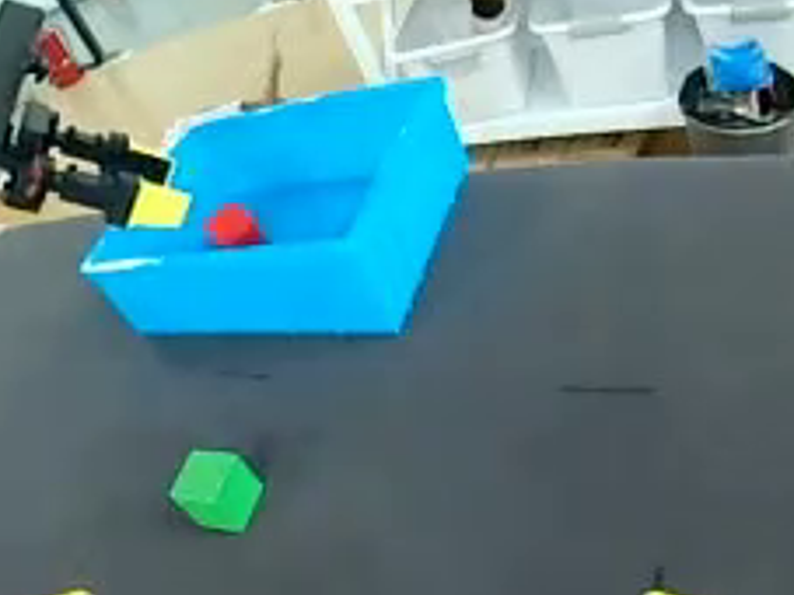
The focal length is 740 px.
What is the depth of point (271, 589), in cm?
33.4
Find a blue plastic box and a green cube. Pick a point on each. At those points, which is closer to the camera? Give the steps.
Blue plastic box: pixel (383, 187), depth ≈ 39.5 cm
Green cube: pixel (218, 491), depth ≈ 34.9 cm
Comparison: 34.9 < 39.5
Answer: green cube
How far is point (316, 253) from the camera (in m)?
0.382
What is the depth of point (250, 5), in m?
3.550
